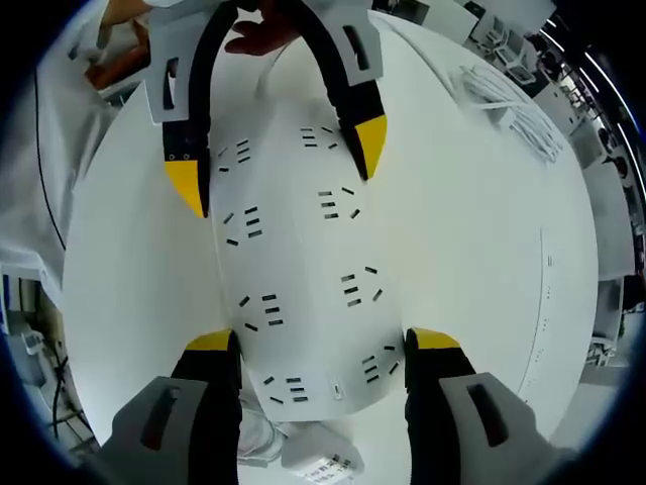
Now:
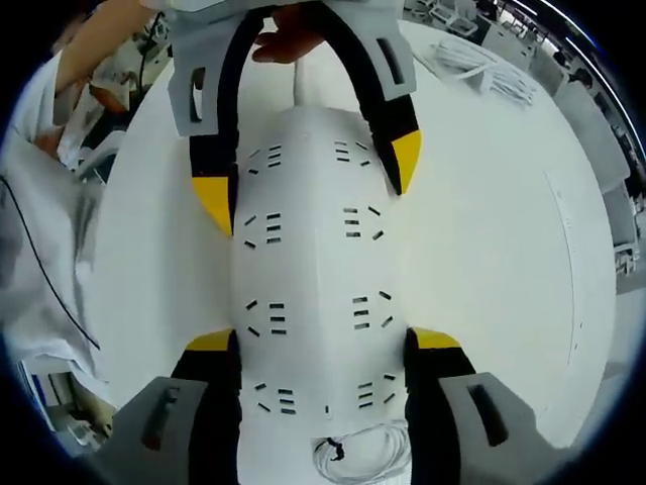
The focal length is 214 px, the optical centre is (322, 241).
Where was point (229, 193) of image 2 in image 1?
moved
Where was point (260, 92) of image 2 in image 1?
[265, 69]
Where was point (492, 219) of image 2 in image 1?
[447, 254]
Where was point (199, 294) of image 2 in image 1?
[146, 229]
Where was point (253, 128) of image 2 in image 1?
[241, 100]
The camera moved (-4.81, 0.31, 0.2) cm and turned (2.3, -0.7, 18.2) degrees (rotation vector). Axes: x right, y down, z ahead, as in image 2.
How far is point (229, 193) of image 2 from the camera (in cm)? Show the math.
In image 1: it moved, so can't triangulate
Depth ~ 10.4 cm
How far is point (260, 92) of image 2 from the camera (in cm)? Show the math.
In image 1: (265, 69)
Lens distortion: too large to triangulate
Depth ~ 16.9 cm
